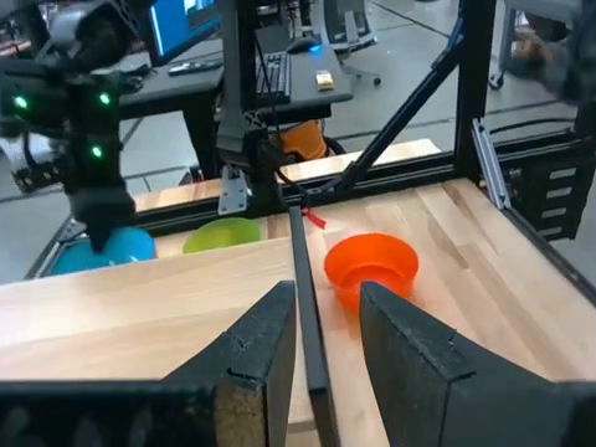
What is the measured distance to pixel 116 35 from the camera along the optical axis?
425 mm

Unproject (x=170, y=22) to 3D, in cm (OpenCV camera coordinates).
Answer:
(-27.2, -42.8, 85.3)

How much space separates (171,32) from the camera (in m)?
0.861

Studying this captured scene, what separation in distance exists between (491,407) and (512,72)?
3935 mm

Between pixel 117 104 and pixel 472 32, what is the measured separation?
19.95 inches

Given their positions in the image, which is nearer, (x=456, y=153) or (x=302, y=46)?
(x=456, y=153)

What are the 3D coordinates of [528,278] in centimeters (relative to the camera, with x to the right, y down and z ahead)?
(29.0, 7.0, 50.7)

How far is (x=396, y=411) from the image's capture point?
3.08 inches

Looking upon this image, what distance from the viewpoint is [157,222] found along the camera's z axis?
72.9 cm

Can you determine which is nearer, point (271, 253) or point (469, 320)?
point (271, 253)

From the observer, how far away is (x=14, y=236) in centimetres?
250.3

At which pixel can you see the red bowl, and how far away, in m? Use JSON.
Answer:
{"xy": [370, 263], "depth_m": 0.560}

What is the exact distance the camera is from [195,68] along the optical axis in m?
1.101

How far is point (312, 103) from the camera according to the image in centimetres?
101.3

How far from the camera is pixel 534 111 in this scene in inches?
111.58

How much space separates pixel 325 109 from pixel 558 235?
593 mm

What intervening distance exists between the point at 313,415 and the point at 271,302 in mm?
175

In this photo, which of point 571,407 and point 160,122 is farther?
point 160,122
